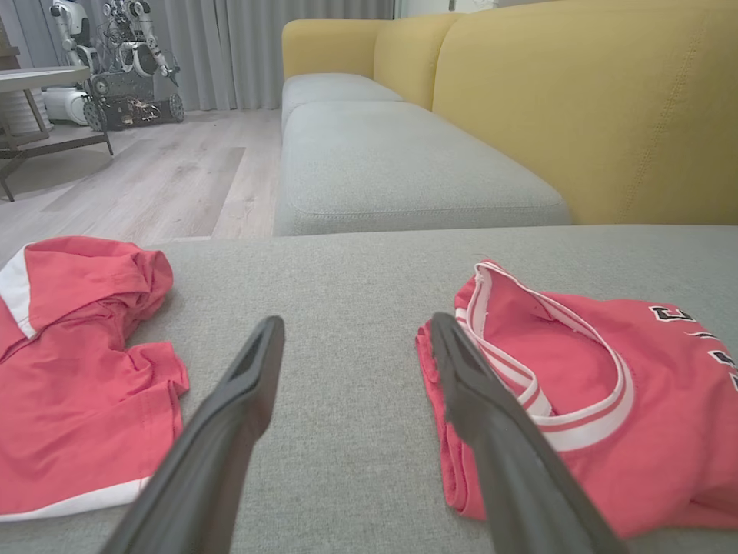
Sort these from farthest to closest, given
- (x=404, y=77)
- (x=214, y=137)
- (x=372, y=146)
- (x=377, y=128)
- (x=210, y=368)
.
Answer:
(x=214, y=137)
(x=404, y=77)
(x=377, y=128)
(x=372, y=146)
(x=210, y=368)

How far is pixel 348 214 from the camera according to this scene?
25.77 inches

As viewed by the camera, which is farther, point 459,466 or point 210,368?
point 210,368

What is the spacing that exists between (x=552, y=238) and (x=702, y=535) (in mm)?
348

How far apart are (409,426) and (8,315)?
1.062ft

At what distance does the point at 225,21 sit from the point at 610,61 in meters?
3.399

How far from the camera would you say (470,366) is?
8.4cm

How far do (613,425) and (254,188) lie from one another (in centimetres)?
169.7

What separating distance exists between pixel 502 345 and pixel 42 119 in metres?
3.376

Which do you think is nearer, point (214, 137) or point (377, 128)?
point (377, 128)

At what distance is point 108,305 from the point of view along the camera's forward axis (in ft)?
0.919

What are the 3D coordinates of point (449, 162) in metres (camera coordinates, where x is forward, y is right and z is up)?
(0.799, 0.167, 0.238)

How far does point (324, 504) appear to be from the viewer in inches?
7.95

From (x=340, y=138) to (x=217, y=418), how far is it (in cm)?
95.7

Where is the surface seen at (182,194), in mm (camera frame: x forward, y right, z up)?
(1621, -815, 362)

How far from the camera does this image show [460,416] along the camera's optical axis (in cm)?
8.2

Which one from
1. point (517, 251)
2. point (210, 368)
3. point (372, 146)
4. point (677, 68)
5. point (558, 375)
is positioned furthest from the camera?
point (372, 146)

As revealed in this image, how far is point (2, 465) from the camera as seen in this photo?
0.202 meters

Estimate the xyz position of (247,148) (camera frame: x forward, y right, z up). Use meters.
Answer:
(2.304, -0.743, 0.786)

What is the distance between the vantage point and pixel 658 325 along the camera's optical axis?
0.262 metres

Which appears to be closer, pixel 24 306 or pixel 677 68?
pixel 24 306

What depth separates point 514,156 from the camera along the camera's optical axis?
0.993 metres

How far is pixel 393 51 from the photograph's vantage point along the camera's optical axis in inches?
82.67
